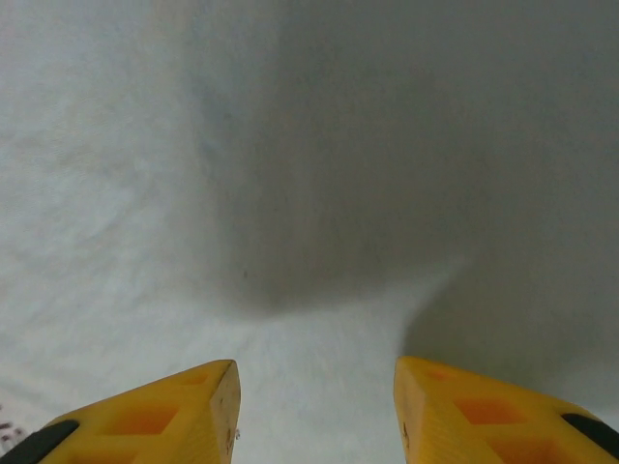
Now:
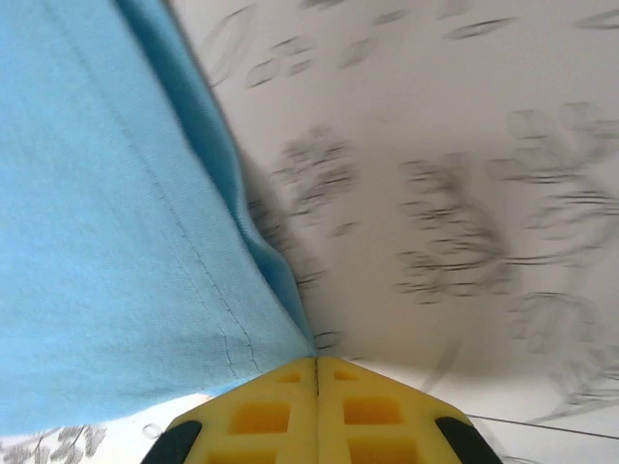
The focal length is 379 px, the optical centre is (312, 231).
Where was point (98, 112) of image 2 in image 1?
out of view
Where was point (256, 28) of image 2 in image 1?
out of view
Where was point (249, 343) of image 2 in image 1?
out of view
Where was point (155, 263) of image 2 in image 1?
out of view
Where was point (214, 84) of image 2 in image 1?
out of view
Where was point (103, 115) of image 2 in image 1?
out of view
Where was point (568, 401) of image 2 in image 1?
out of view
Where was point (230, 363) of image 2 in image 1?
out of view
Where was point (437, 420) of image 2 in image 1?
on the gripper
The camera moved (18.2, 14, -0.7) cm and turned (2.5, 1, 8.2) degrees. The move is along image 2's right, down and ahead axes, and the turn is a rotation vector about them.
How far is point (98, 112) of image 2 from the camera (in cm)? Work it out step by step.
Same point in image 1: out of view, so can't triangulate
Estimated depth ~ 9.5 cm
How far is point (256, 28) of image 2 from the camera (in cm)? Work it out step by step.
Same point in image 1: out of view, so can't triangulate
Estimated depth ~ 8.2 cm
